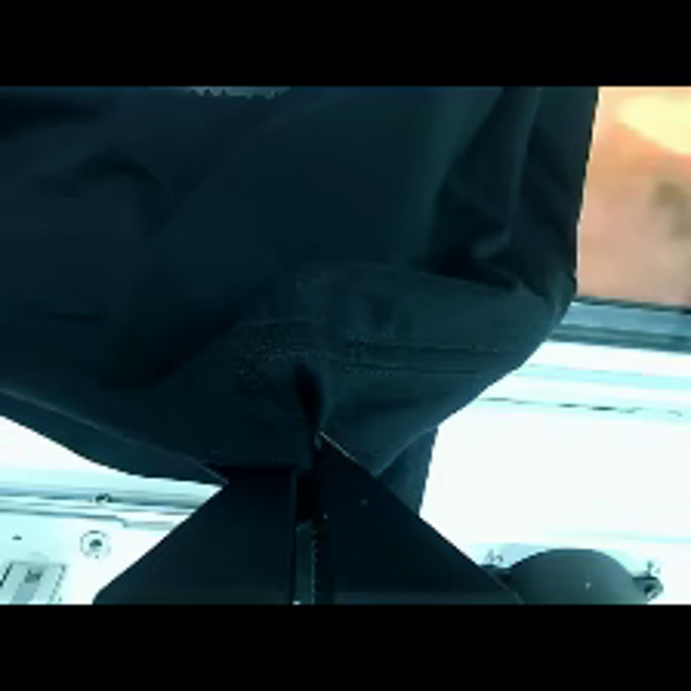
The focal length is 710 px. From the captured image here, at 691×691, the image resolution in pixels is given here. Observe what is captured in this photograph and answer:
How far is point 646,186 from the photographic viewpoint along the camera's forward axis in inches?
14.09

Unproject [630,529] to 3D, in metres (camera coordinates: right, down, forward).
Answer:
(0.209, 0.094, 0.449)

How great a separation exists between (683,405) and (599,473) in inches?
2.40

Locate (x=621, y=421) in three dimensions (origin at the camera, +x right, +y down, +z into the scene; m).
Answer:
(0.189, 0.023, 0.416)

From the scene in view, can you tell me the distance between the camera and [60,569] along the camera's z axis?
456mm

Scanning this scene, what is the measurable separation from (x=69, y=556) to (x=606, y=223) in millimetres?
374

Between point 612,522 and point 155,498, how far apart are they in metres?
0.287

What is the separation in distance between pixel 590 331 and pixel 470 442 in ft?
0.303

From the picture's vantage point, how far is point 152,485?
17.14 inches

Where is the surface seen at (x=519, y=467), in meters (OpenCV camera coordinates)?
(0.133, 0.052, 0.429)

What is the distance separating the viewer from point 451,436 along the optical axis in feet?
1.378

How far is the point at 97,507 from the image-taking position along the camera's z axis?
44.1cm

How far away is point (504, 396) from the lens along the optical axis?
1.342ft

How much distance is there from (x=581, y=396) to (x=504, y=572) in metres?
0.128

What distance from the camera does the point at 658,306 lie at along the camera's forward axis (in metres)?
0.386

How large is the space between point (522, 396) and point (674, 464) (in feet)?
0.351

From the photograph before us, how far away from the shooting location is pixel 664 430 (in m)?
0.418

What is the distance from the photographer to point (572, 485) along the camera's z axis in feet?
1.427
